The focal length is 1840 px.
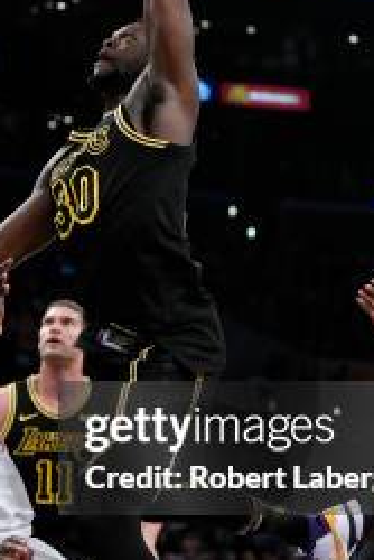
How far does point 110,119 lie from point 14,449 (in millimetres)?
1886

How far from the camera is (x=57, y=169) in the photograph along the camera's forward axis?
6.68m

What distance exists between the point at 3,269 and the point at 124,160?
2.44 ft

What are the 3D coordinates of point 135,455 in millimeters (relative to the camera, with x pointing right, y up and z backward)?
(-179, -611, -6420)

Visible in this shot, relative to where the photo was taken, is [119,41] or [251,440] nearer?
[119,41]

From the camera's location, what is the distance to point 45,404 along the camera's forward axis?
795 centimetres

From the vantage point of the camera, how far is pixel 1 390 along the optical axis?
8261 millimetres

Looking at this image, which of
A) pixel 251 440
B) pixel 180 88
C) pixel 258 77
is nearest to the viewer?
pixel 180 88

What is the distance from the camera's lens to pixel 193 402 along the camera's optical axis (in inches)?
251

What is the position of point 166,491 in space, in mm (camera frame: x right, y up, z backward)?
(-73, -765, -6685)

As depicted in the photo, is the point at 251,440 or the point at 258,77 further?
the point at 258,77

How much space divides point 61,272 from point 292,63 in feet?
29.8

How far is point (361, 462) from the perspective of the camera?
19.7 m

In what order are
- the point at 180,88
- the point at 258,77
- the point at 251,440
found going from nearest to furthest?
the point at 180,88 < the point at 251,440 < the point at 258,77

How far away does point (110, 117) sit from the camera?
21.6 ft

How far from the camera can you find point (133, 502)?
20.8ft

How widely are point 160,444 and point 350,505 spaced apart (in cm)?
94

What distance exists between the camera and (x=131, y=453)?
6420mm

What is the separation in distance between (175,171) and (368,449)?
1485 centimetres

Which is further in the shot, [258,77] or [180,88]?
[258,77]

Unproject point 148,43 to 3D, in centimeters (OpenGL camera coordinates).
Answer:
(-13, 82, -639)

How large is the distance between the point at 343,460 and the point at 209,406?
15056 mm

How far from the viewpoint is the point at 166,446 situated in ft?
21.2
